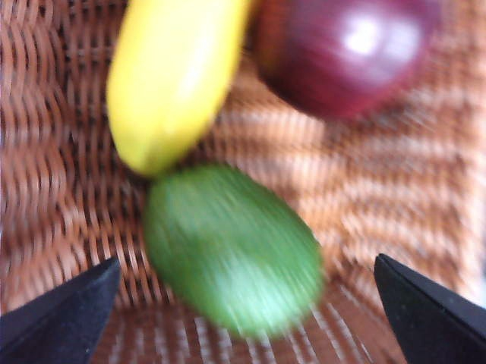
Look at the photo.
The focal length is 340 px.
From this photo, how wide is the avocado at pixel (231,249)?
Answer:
5.2 cm
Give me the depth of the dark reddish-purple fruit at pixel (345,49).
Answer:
11.0 cm
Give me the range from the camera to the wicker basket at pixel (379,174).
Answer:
16.8 cm
